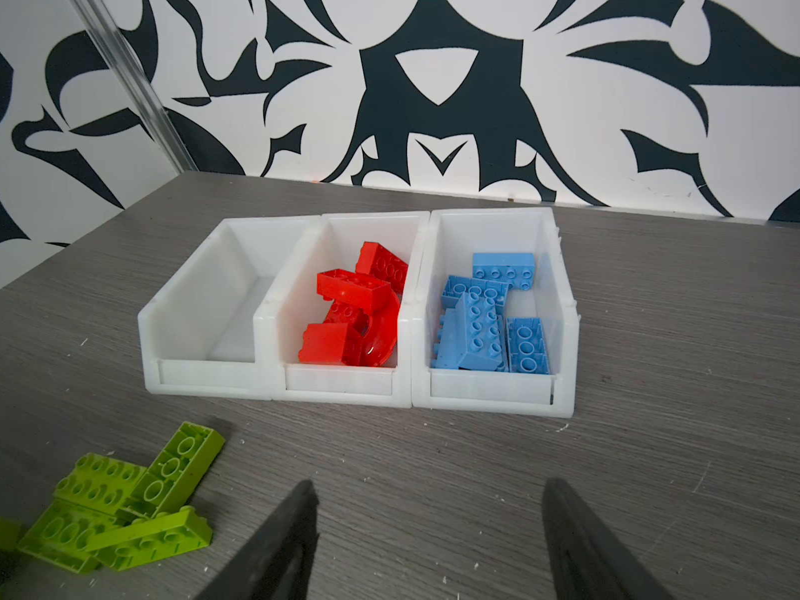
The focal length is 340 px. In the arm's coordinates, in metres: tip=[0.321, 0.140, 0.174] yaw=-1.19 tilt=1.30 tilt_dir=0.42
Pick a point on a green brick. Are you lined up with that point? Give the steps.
Green brick: at (55, 540)
Where the gripper would land if lowered vertically: below the image
Error right in the image: about -0.286 m
Error up in the image: about 0.033 m
Image right, in the arm's axes = (cos(yaw), sin(yaw)) = (cos(-1.19), sin(-1.19)) = (0.372, -0.928)
Image up, in the arm's axes = (-sin(yaw), cos(yaw)) = (0.928, 0.372)
Move = error right * image right + error up * image up = -0.286 * (0.372, -0.928) + 0.033 * (0.928, 0.372) = (-0.076, 0.278) m
Goal = tip + move = (0.321, 0.140) + (-0.076, 0.278) = (0.245, 0.418) m
Distance to move = sqrt((-0.076)^2 + 0.278^2) = 0.288 m
Lined up (within 0.02 m)? 0.288 >= 0.02, so no
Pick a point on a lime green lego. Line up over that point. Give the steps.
Lime green lego: at (168, 482)
Where the gripper would land if lowered vertically: below the image
Error right in the image: about -0.222 m
Error up in the image: about 0.067 m
Image right, in the arm's axes = (cos(yaw), sin(yaw)) = (cos(-1.19), sin(-1.19)) = (0.372, -0.928)
Image up, in the arm's axes = (-sin(yaw), cos(yaw)) = (0.928, 0.372)
Move = error right * image right + error up * image up = -0.222 * (0.372, -0.928) + 0.067 * (0.928, 0.372) = (-0.020, 0.231) m
Goal = tip + move = (0.321, 0.140) + (-0.020, 0.231) = (0.301, 0.371) m
Distance to move = sqrt((-0.020)^2 + 0.231^2) = 0.232 m
Lined up already (within 0.02 m)? 0.232 >= 0.02, so no
